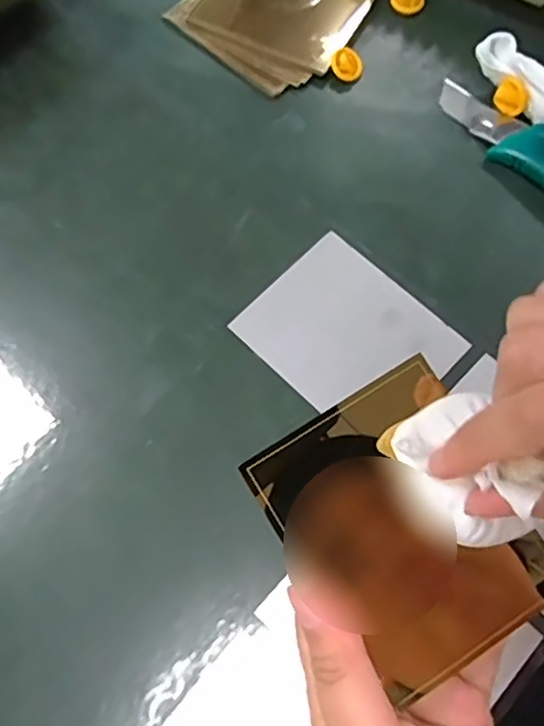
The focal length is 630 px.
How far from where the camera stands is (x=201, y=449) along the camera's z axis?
1.037 ft

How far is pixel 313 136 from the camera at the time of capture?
36.9 cm

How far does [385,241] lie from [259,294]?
0.07 meters

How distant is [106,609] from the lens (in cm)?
29.3

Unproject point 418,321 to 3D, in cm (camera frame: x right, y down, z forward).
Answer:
(7.7, -2.2, 32.9)

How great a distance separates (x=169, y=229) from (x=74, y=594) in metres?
0.19

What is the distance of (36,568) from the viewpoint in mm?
298

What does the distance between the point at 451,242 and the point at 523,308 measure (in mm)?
152

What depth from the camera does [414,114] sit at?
1.215 feet

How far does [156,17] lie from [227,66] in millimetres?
62

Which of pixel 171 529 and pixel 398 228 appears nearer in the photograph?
pixel 171 529

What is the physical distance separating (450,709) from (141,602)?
0.465ft

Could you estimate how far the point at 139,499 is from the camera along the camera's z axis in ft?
1.01

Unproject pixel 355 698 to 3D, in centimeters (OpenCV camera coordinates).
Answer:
(2.6, 10.6, 19.8)

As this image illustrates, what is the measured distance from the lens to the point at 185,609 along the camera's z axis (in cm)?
29.2

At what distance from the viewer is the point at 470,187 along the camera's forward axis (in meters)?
0.35

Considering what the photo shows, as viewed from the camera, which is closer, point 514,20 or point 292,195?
point 292,195

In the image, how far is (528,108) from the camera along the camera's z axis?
1.156 feet

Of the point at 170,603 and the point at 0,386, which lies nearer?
the point at 170,603

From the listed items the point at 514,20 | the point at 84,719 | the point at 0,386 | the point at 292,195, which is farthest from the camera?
the point at 514,20

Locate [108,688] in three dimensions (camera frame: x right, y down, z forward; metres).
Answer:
(-0.071, 0.142, 0.280)

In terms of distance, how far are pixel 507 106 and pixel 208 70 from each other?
18.0 cm

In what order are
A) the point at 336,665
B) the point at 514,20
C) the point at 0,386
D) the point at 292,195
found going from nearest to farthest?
the point at 336,665, the point at 0,386, the point at 292,195, the point at 514,20
